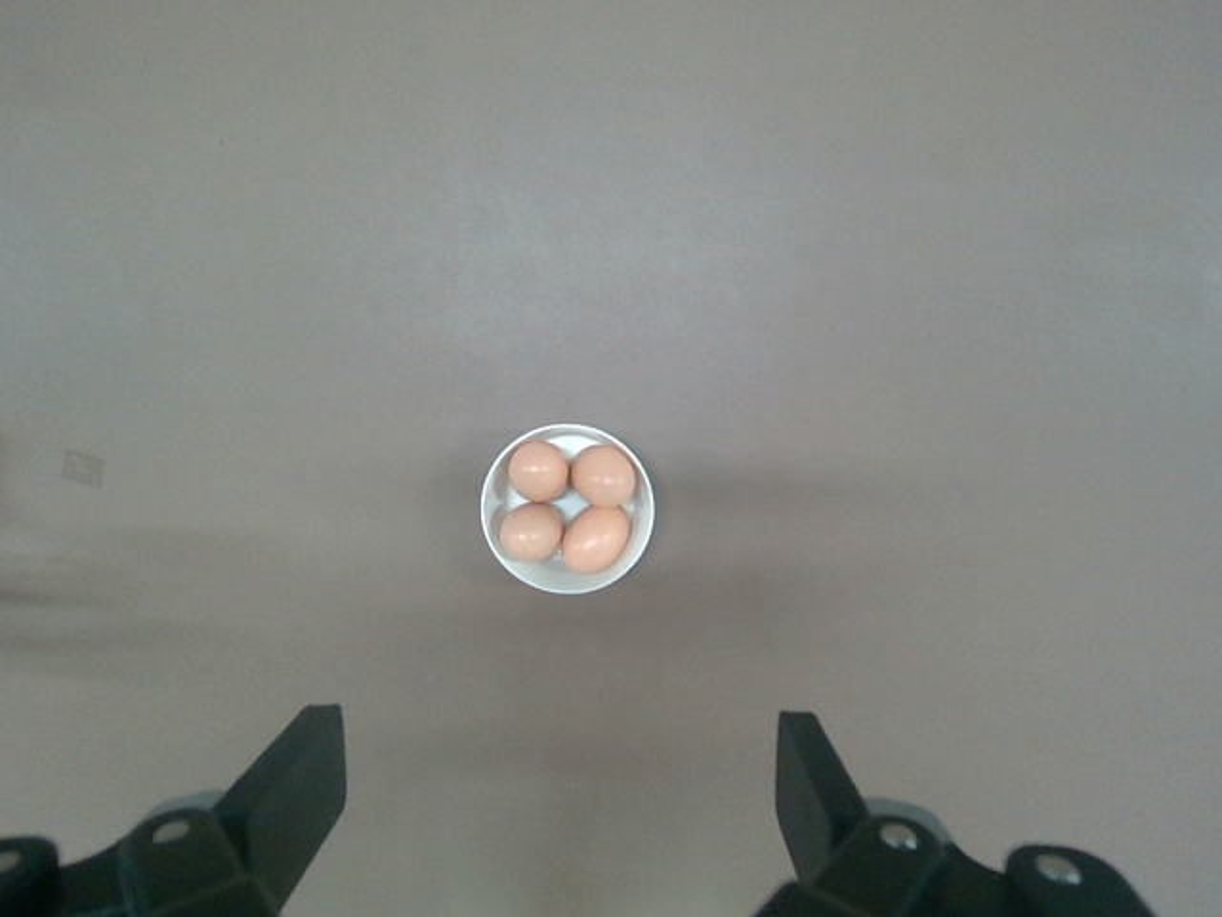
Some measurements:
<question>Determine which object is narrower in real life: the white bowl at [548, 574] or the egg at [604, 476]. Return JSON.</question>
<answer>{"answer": "egg"}</answer>
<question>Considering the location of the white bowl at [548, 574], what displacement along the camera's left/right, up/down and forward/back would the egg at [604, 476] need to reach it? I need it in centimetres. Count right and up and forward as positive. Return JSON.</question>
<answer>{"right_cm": -4, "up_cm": -7, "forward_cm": 2}</answer>
